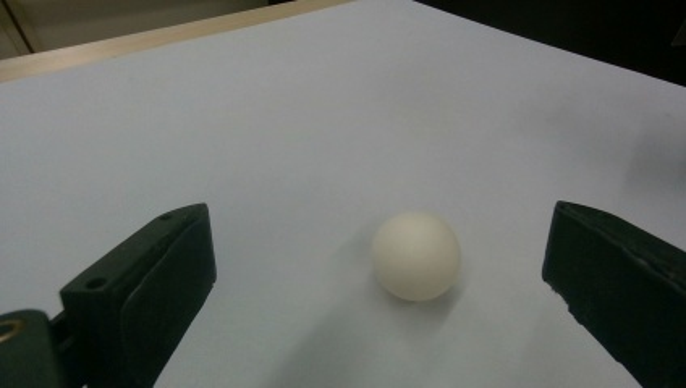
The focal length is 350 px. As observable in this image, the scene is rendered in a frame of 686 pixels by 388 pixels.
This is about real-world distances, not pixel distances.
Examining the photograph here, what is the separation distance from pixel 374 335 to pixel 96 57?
14.85 inches

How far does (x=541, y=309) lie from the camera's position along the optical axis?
164mm

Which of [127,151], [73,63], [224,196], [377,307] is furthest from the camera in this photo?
[73,63]

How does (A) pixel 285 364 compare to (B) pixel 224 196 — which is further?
(B) pixel 224 196

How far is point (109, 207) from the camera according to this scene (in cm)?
18.6

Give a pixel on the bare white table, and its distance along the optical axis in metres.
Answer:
[324,122], 0.262 metres

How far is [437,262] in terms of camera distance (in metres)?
0.139

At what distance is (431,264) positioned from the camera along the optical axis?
0.455 feet

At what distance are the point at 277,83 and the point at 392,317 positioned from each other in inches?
8.74

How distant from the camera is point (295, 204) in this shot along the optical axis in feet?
0.655

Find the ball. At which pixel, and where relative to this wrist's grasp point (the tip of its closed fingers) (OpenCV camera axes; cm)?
[416,256], offset (1.9, 1.8, 2.6)

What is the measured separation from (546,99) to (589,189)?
12.5 centimetres

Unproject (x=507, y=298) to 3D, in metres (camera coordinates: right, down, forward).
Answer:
(0.079, 0.050, 0.167)

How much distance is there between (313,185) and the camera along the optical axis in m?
0.212

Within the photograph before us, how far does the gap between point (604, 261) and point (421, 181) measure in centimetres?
16.2

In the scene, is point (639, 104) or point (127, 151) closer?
point (127, 151)

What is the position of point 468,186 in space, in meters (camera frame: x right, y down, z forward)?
(0.081, -0.004, 0.223)

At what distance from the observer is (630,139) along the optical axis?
0.282 m

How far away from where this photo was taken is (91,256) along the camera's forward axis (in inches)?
6.46
